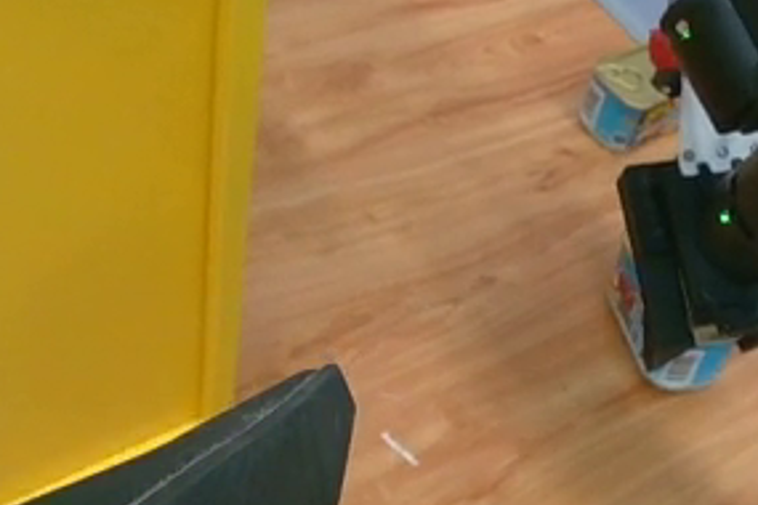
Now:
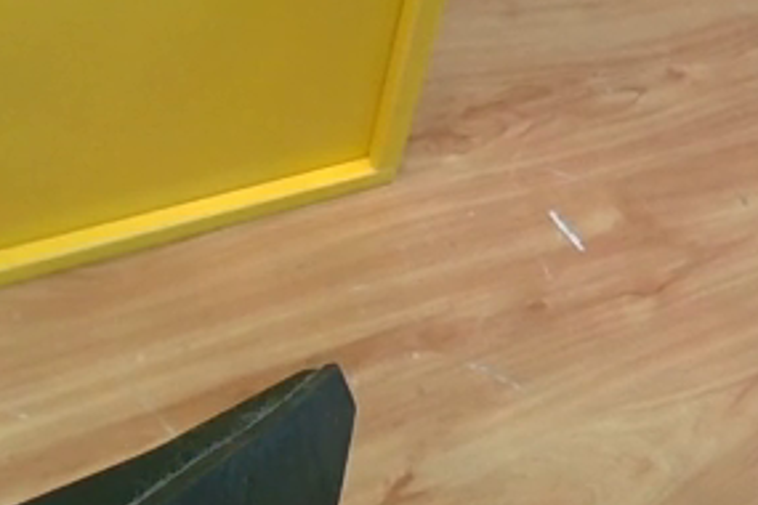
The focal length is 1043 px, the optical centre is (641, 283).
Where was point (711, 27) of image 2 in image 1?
[516, 229]
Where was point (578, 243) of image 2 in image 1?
[412, 458]
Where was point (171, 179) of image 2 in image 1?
[8, 478]
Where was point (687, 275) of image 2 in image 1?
[518, 469]
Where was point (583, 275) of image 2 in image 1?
[419, 488]
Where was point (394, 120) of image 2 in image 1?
[218, 376]
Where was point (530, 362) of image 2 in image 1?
out of view
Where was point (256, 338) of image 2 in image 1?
out of view
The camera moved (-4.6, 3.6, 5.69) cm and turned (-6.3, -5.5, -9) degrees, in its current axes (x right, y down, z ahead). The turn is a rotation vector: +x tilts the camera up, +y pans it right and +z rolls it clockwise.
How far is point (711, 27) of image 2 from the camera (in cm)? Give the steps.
In image 1: (516, 229)
Lens distortion: small
Without the rotation = (516, 229) rotated by (6.3, 5.5, 9) degrees = (635, 103)
Parallax in x = 635 − 711 = -76 px
Pixels from centre = 635 − 641 = -6 px
Depth = (focal length × move right − pixels from centre × move ahead) / parallax = (1043 × (-4.6) − (-6) × 5.69) / (-76) = (-4797.8 − (-34.14)) / (-76) = -4763.66 / (-76) = 62.7 cm
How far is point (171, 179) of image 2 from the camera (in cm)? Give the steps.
In image 1: (8, 478)
Lens distortion: too large to triangulate
Estimated depth ≈ 42.1 cm
